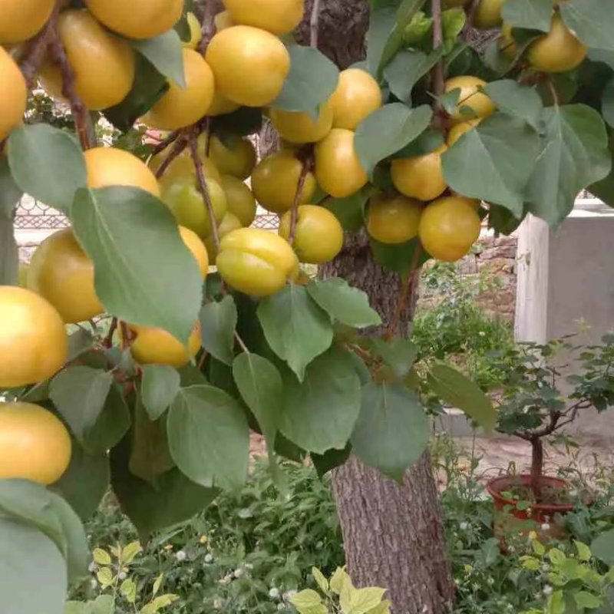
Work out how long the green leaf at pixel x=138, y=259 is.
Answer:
68 millimeters.
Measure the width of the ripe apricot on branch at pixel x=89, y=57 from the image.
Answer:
41 millimeters.
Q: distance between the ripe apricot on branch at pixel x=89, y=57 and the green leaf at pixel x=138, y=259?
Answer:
102 millimeters.
